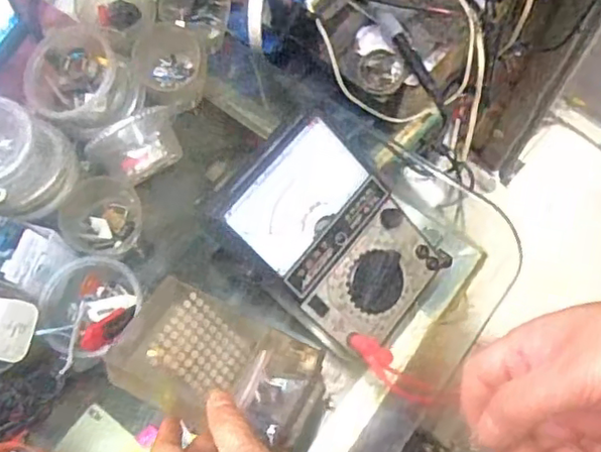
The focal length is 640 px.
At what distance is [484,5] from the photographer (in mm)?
727

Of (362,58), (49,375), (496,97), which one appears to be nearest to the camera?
(49,375)

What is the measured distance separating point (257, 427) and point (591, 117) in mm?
1507

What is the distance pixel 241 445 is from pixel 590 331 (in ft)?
0.66

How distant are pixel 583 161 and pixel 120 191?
1.32 m

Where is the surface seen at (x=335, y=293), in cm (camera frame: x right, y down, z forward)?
(2.5, 4.9, 46.4)

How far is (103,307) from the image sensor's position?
0.51m

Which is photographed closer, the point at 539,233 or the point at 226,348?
the point at 226,348

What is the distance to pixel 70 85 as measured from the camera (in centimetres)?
53.0

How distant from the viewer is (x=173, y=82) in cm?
56.9

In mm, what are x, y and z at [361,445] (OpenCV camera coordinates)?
(47, 168, 491)

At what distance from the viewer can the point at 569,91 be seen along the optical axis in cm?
172.6

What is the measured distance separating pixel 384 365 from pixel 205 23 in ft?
1.22

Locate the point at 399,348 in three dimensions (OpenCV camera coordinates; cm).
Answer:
(8.3, 10.2, 53.3)

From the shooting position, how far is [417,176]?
730 millimetres

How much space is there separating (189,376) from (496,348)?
0.699 feet

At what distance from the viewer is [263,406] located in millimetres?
452

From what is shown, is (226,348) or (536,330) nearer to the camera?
(536,330)

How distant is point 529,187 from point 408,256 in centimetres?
114.8

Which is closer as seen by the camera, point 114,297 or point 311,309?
point 311,309

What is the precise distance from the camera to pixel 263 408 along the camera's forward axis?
0.45 m

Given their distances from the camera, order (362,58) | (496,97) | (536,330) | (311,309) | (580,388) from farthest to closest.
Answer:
(496,97)
(362,58)
(311,309)
(536,330)
(580,388)

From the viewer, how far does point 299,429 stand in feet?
1.43
